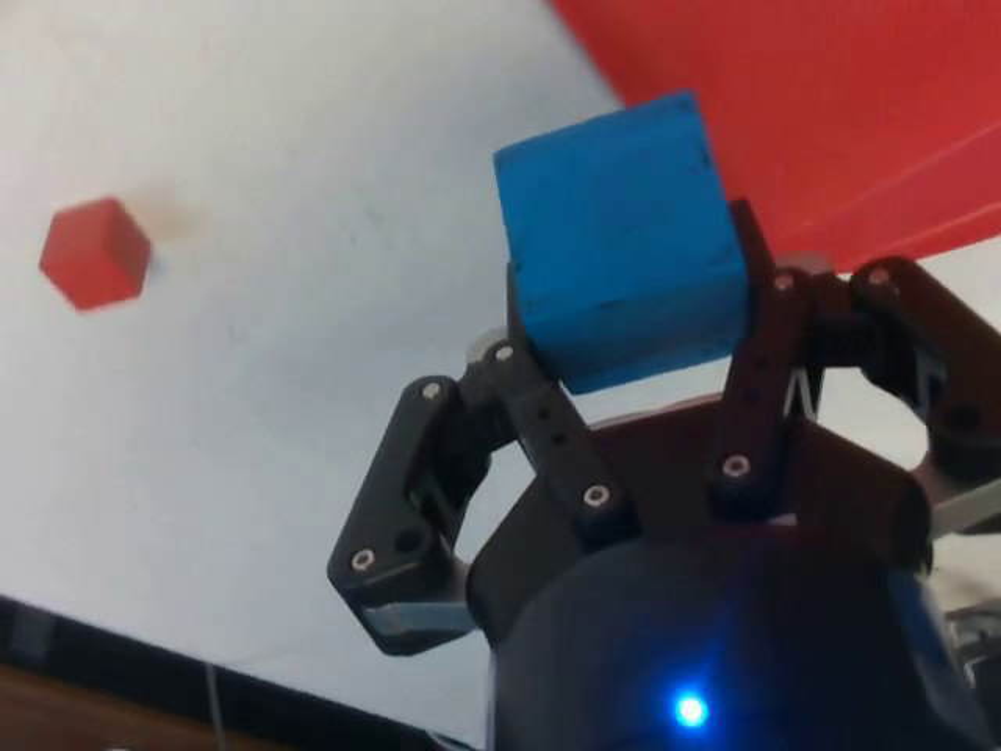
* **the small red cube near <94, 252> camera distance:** 36.5 cm.
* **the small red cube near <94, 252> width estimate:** 4.3 cm.
